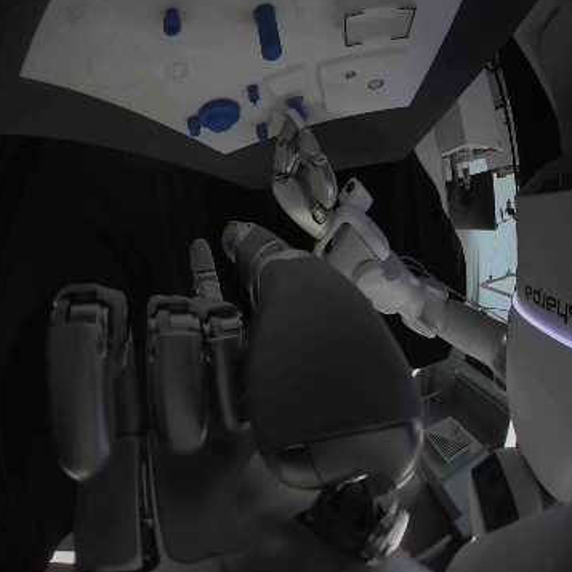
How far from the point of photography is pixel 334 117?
35.3cm

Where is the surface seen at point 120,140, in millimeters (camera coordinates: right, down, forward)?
(-259, -187, 244)

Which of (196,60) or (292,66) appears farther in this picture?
(292,66)

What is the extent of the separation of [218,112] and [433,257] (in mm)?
1545

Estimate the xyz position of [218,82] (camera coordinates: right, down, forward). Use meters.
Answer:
(-0.077, -0.199, 0.206)

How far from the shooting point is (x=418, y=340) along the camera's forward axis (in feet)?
4.290

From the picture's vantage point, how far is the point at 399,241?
1.292 meters

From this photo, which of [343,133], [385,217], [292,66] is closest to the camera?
[292,66]

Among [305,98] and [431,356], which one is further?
[431,356]

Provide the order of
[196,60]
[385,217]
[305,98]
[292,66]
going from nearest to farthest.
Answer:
1. [196,60]
2. [292,66]
3. [305,98]
4. [385,217]

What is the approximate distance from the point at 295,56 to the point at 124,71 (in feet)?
0.620

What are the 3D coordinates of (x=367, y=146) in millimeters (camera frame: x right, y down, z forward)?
(236, -306, 532)

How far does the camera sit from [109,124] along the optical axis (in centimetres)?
19.6

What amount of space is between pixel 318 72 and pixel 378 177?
1.258 meters

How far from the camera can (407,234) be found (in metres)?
1.304

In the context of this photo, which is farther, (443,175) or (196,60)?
(443,175)

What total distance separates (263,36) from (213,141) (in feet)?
0.919

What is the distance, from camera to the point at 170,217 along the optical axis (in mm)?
736

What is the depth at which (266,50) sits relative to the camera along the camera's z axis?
0.403 ft

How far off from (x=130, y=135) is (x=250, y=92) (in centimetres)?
19.8

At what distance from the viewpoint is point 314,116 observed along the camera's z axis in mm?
336

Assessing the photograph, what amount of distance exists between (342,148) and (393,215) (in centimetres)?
93.8

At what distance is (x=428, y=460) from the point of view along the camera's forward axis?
2020mm
